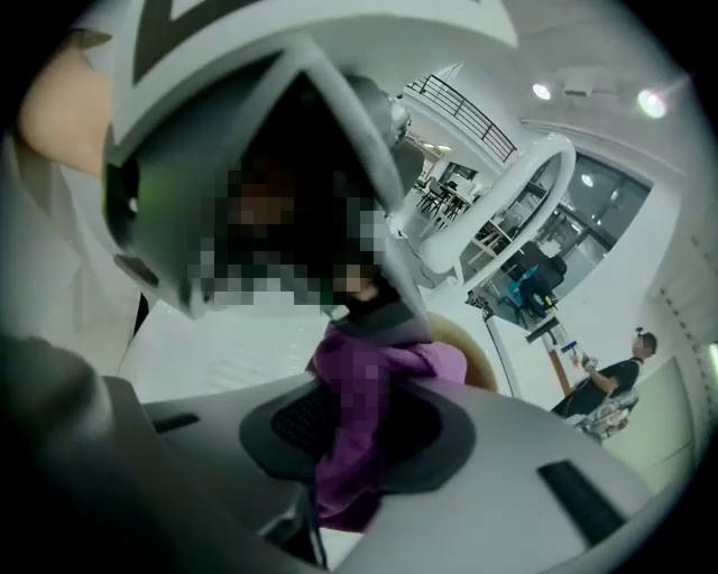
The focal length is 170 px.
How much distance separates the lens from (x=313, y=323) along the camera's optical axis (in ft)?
0.924

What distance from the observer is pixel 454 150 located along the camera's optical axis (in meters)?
3.522

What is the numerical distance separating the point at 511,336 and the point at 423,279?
3.228ft

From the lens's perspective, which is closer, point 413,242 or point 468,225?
point 468,225

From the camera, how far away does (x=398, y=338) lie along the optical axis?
2.95 inches

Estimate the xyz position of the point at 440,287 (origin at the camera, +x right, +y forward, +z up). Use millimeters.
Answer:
(146, 289, -7)

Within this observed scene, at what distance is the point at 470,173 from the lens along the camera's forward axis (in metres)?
3.785

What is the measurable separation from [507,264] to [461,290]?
231.4cm

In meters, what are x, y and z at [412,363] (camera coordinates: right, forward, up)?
(0.022, 0.066, -0.034)

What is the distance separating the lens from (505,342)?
451 mm

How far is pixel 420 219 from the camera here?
2605mm

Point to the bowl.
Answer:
(478, 350)

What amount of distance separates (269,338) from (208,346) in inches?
3.68

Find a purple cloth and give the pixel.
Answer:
(358, 417)

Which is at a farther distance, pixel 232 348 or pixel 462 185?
pixel 462 185

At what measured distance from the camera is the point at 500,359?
1.404 ft

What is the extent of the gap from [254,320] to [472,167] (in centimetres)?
584.9

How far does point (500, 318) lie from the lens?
0.534 m

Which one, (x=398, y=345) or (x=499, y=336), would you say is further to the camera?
(x=499, y=336)
